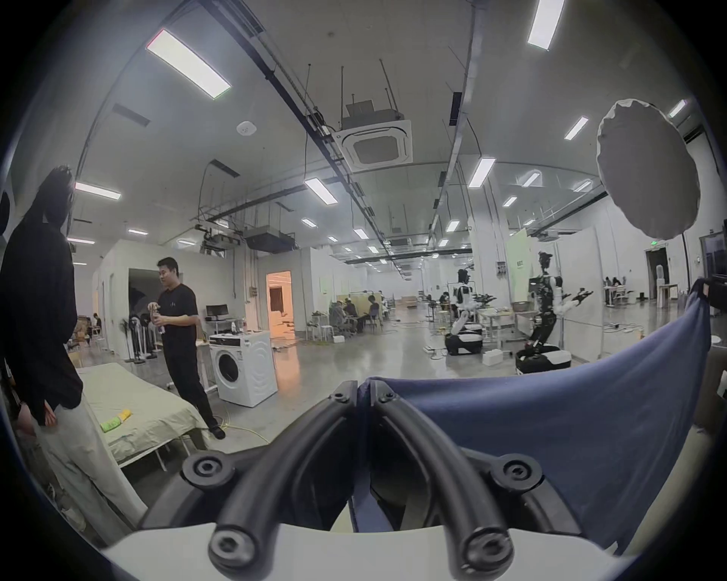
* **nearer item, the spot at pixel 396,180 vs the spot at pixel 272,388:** The spot at pixel 272,388.
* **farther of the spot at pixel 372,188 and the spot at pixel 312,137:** The spot at pixel 372,188.
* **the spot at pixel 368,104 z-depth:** 3.50 meters.
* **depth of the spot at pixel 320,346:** 5.60 meters.
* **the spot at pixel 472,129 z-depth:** 3.93 meters.
